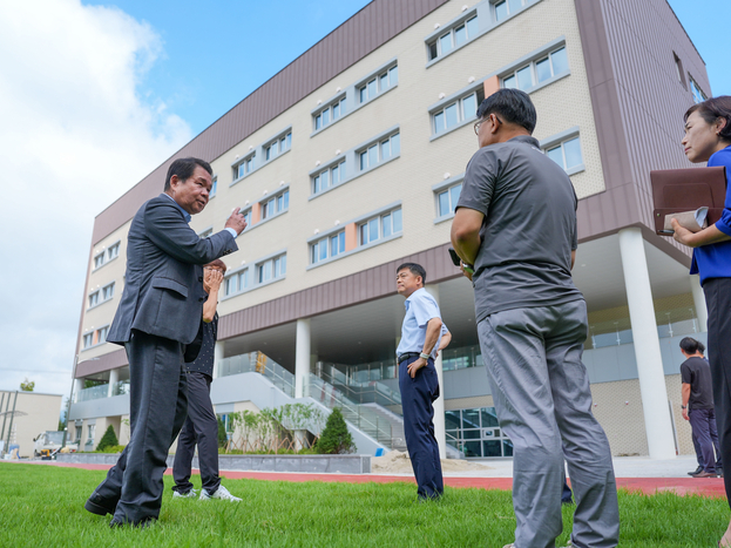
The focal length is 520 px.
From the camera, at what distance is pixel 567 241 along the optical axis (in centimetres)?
239

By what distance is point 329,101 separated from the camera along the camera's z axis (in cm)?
2280

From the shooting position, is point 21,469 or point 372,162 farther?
point 372,162

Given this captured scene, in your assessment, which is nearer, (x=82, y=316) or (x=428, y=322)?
(x=428, y=322)

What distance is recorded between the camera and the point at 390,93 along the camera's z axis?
2030 centimetres

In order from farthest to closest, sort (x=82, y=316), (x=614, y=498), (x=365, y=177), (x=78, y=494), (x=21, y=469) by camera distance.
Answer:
(x=82, y=316) → (x=365, y=177) → (x=21, y=469) → (x=78, y=494) → (x=614, y=498)

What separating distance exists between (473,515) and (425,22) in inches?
776

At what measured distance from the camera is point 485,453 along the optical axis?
67.0 ft

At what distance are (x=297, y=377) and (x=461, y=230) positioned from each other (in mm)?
18487

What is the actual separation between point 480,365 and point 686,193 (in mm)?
19735

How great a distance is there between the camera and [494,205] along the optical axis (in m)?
2.34

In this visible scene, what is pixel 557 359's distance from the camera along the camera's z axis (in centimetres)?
217

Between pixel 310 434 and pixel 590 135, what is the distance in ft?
41.5

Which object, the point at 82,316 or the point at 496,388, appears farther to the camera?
the point at 82,316

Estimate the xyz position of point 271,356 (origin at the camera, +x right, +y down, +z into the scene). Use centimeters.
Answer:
(-562, 491, 3148)

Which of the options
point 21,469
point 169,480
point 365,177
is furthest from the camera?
point 365,177

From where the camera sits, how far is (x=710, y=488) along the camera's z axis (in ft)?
14.9

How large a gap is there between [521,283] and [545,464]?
2.30ft

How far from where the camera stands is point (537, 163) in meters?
2.36

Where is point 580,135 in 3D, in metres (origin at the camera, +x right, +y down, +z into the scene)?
(5.89, -3.80, 14.32)

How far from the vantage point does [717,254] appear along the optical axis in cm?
252

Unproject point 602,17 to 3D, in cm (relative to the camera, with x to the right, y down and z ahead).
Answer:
(661, -716, 1454)

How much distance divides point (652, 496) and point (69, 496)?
447 centimetres
